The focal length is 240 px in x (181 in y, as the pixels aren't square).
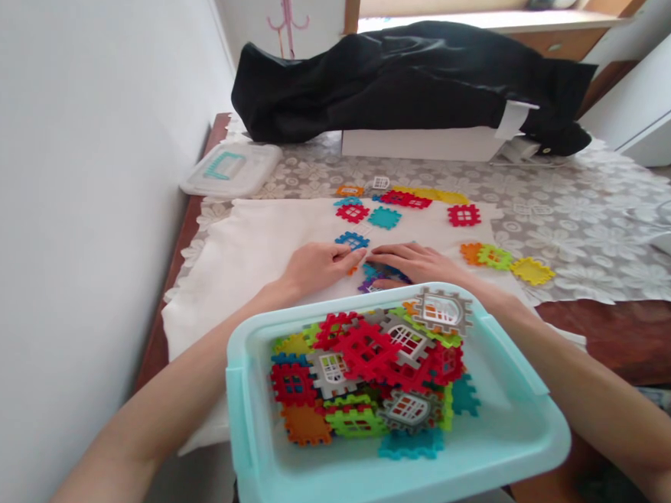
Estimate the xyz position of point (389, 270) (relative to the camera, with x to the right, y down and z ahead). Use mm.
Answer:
(86, 42, 401)

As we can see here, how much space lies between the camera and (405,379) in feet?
0.75

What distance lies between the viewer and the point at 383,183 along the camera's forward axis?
20.14 inches

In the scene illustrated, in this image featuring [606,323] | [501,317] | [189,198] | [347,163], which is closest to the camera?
[501,317]

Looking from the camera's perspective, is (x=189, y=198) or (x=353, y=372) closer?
(x=353, y=372)

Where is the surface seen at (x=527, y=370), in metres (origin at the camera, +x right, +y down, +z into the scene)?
(0.153, 0.128, 0.208)

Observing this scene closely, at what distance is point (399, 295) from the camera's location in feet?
0.81

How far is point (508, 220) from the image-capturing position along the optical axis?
0.49 m

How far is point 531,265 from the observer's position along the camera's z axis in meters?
0.42

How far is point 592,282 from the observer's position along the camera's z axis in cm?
41.2

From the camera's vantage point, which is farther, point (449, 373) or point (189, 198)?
point (189, 198)

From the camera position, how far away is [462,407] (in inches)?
10.14

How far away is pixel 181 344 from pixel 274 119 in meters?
0.63

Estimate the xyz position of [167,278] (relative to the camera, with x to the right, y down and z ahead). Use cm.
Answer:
(-28.0, 5.9, 37.9)

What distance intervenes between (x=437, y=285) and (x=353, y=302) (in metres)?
0.09

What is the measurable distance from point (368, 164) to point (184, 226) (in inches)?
17.53

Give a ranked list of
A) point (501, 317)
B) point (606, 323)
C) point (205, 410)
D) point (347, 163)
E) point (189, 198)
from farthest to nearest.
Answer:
point (347, 163) → point (189, 198) → point (606, 323) → point (501, 317) → point (205, 410)

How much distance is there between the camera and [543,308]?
386 millimetres

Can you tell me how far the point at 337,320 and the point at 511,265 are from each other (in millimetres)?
339

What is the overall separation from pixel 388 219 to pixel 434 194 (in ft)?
0.43

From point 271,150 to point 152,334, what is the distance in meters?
0.57

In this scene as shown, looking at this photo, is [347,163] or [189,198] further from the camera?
[347,163]

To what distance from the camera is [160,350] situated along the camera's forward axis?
0.31 metres
